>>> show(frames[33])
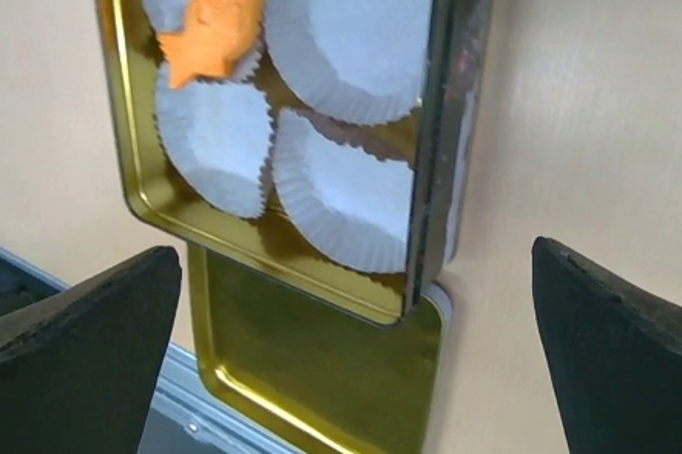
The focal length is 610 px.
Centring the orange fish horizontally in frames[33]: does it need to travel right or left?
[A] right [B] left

A

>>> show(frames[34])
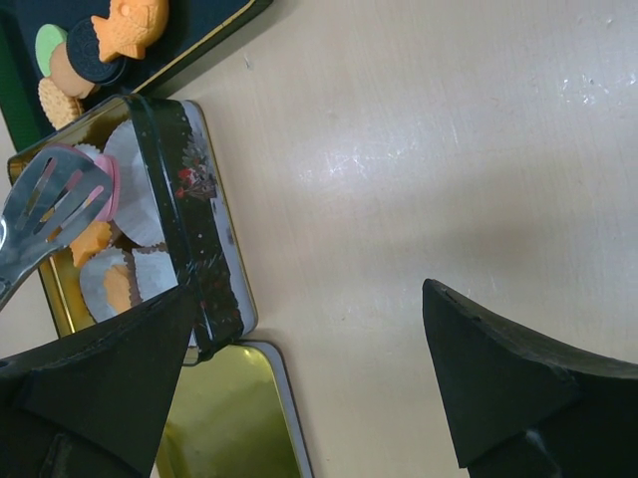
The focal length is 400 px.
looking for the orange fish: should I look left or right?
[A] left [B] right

A

